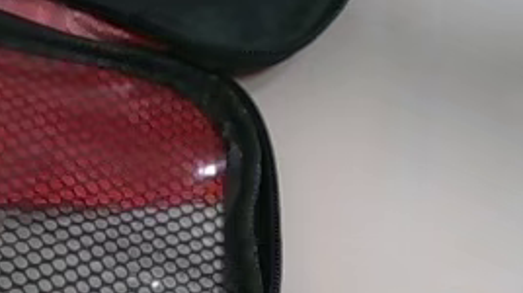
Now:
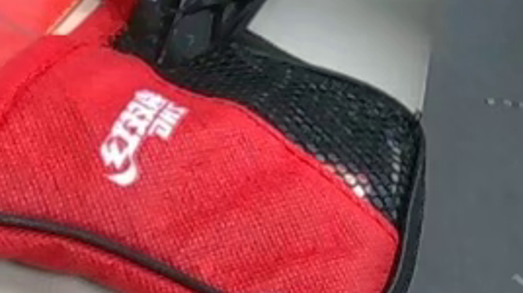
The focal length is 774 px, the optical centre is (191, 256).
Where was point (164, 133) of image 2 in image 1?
moved
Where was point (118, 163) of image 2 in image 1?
moved
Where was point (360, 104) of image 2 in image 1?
moved
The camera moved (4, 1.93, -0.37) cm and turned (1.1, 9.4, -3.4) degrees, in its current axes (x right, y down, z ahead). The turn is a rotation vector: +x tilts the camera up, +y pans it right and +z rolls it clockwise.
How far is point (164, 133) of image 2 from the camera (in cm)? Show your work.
Match in image 1: it moved, so can't triangulate
Depth ~ 20.9 cm
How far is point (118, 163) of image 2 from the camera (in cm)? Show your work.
Match in image 1: it moved, so can't triangulate
Depth ~ 20.0 cm
